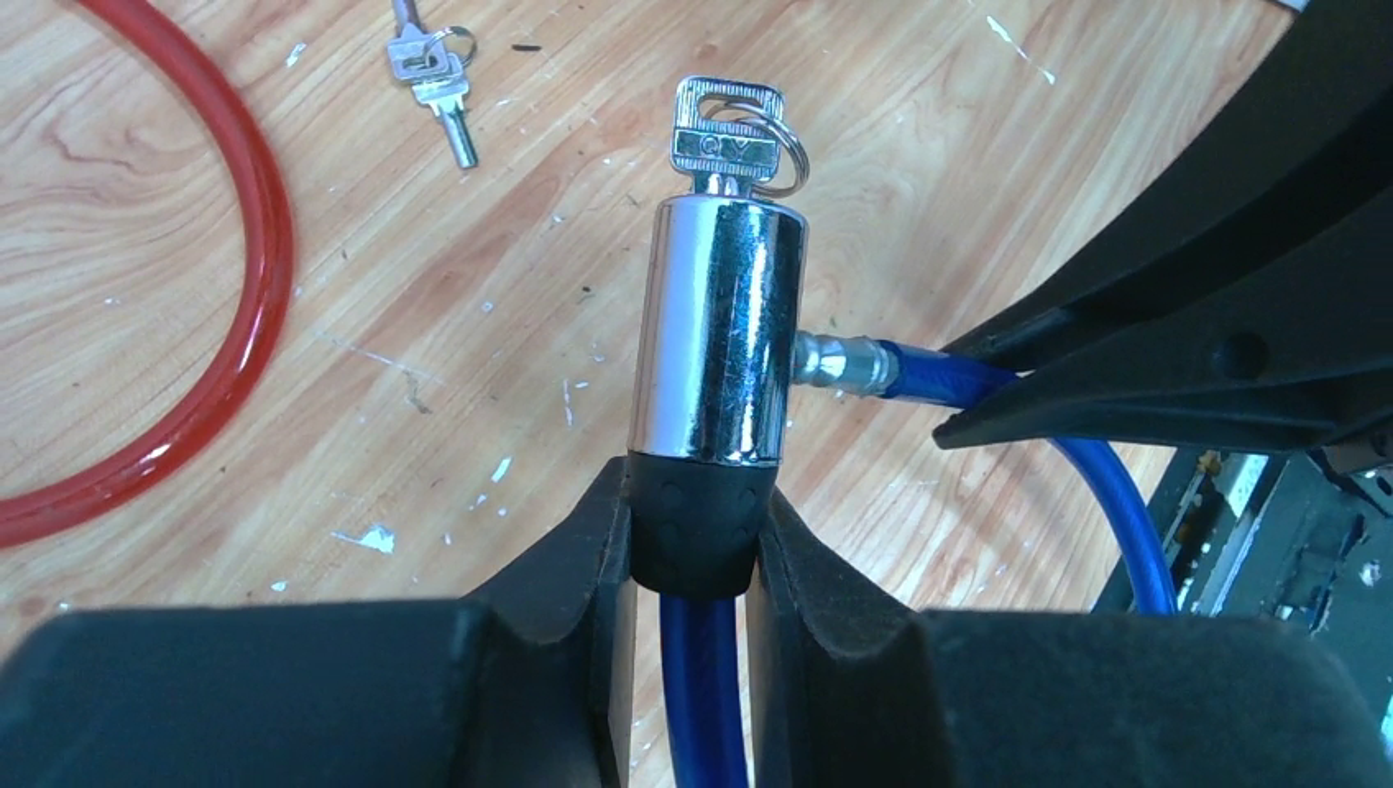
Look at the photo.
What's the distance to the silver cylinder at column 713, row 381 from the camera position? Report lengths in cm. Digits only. 10.4
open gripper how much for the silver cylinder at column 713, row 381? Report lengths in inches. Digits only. 0.9
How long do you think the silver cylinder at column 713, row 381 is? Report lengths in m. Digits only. 0.039
